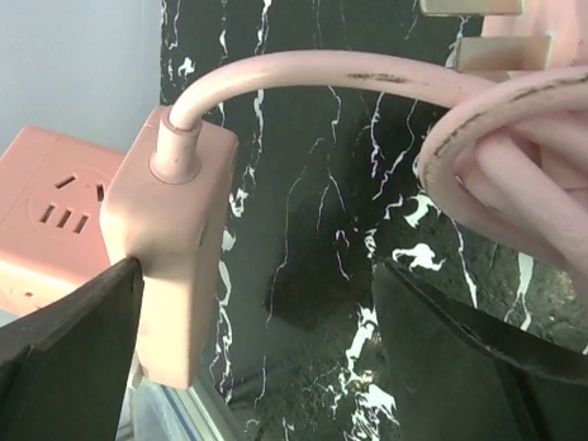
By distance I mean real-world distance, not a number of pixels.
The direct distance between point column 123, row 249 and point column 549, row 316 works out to 5.0 inches.
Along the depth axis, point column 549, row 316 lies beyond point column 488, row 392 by 3.1 inches.
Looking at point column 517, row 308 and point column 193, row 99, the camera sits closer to point column 193, row 99.
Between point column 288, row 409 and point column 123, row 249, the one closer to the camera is point column 123, row 249.
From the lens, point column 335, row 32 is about 7.6 inches away.
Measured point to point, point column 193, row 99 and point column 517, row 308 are 4.7 inches apart.
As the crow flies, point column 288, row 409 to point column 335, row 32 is 8.5 inches.
